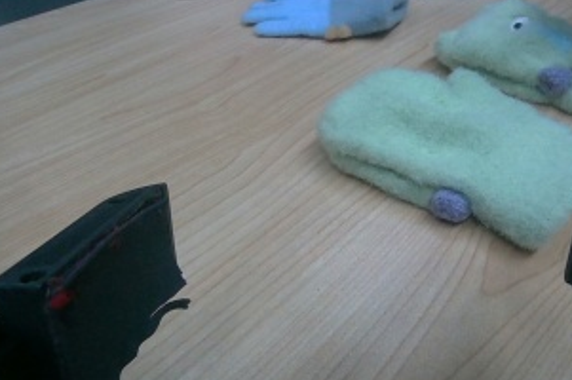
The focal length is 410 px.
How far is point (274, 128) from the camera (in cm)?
22.2
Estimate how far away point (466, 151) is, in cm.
16.7
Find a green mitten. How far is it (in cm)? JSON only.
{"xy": [439, 139], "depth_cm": 17.2}
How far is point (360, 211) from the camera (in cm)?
17.2
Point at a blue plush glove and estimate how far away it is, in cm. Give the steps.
Location: (314, 12)
Edges: (246, 12), (403, 16)
Apparent size = √((403 - 246)² + (16 - 12)²) = 157 px
Actual size ≈ 12.7 cm
Depth = focal length × actual size / apparent size = 410 × 12.7 / 157 = 33.2 cm
